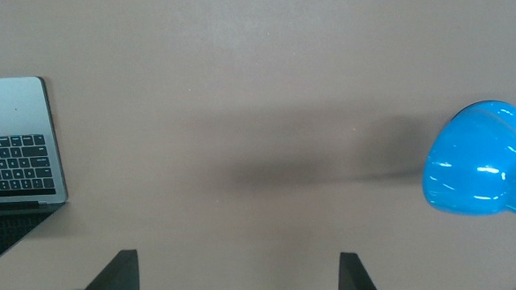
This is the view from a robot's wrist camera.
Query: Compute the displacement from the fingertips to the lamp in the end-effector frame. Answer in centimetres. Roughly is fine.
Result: 21 centimeters right, 1 centimeter up and 15 centimeters forward to reach the lamp.
